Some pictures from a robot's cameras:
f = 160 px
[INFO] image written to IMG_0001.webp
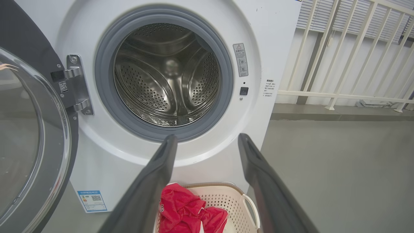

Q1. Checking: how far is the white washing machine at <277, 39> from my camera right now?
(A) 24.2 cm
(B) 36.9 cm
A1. B

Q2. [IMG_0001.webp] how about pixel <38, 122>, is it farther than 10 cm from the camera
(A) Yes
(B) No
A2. A

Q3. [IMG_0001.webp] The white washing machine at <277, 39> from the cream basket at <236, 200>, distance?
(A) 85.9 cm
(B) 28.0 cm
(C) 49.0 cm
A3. C

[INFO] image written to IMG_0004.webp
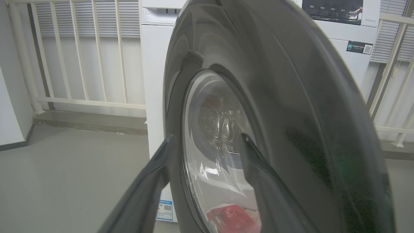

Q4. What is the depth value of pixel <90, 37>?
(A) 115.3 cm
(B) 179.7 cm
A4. A

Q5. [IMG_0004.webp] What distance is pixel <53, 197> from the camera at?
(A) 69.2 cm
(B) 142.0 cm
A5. A

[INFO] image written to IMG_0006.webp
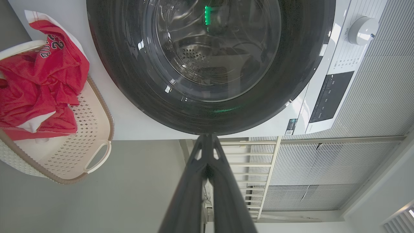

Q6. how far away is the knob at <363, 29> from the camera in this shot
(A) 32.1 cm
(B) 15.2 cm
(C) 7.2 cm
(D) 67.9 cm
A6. A

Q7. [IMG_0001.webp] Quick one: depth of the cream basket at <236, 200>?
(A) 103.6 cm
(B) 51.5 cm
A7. B

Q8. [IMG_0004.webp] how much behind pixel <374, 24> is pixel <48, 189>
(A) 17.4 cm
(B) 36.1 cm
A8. B

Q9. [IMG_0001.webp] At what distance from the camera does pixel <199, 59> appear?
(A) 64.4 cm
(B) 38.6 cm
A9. A

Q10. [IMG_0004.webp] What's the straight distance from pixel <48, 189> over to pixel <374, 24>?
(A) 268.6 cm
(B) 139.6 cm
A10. B

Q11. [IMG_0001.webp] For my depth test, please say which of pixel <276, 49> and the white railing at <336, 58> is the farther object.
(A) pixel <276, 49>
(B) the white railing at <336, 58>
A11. B

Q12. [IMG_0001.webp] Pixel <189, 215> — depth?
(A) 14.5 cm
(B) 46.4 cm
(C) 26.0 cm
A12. B

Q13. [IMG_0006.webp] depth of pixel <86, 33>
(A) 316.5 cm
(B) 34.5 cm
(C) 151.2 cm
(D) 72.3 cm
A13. B

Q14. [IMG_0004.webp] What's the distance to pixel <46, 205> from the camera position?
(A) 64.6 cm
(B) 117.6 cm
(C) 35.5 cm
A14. A

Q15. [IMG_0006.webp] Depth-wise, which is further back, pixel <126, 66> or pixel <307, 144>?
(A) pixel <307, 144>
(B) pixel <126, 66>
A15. A

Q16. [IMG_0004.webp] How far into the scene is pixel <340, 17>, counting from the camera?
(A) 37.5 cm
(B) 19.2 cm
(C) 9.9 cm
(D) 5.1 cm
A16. A

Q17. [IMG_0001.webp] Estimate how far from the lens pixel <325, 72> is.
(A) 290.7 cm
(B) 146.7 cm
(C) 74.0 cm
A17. B

